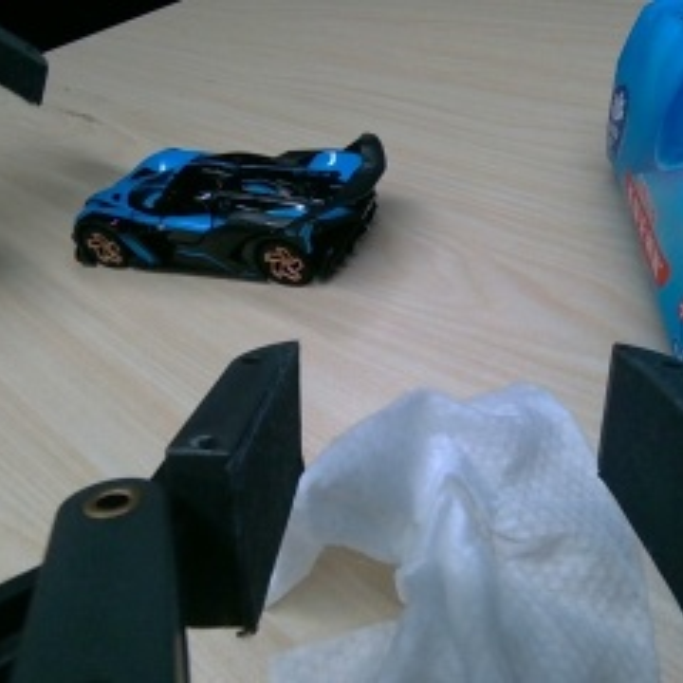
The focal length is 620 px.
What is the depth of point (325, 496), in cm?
13.6
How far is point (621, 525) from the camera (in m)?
0.150
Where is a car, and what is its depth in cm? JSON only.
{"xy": [234, 214], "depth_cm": 24.3}
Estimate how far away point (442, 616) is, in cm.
12.4
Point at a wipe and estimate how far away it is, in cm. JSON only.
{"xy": [453, 490], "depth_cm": 14.5}
